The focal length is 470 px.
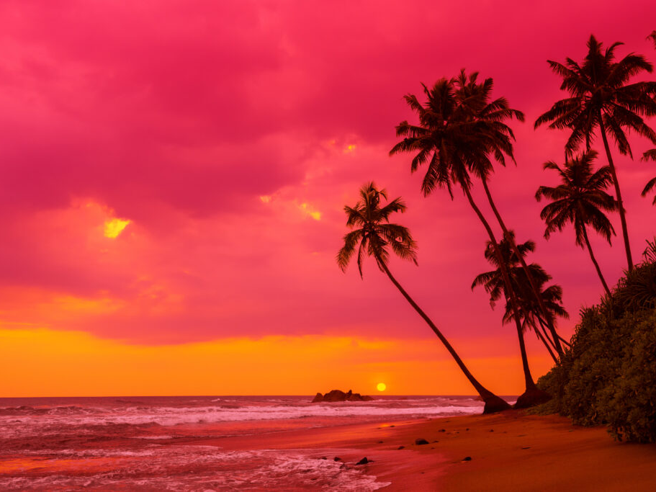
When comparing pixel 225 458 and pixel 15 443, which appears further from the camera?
pixel 15 443

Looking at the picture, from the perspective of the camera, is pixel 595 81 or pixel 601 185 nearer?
pixel 595 81

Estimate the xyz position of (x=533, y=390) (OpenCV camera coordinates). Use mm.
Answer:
(10362, 7261, 23570)

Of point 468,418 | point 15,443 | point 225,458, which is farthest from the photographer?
point 468,418

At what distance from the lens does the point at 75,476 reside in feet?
37.2

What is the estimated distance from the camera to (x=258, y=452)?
593 inches

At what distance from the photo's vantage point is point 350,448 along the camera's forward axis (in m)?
14.8

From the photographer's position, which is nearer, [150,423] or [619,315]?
[619,315]

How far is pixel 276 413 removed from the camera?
4312 cm

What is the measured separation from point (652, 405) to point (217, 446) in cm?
1541

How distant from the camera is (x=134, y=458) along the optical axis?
564 inches

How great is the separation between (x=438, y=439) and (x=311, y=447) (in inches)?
168

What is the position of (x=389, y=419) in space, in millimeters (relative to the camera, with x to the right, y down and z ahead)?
(4203, 11870, 32197)

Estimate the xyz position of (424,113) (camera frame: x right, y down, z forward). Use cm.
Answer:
(542, -743, 2632)

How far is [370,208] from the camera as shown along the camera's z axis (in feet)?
93.6

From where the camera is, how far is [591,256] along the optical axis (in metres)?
30.9

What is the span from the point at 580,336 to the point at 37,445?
65.2 ft

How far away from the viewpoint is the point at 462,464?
835 cm

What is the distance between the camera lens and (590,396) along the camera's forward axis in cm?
926

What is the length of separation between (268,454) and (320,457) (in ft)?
7.50

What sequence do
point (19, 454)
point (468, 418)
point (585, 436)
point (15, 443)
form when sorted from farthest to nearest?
point (468, 418) → point (15, 443) → point (19, 454) → point (585, 436)

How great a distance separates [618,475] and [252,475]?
292 inches

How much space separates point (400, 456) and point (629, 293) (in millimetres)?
6451
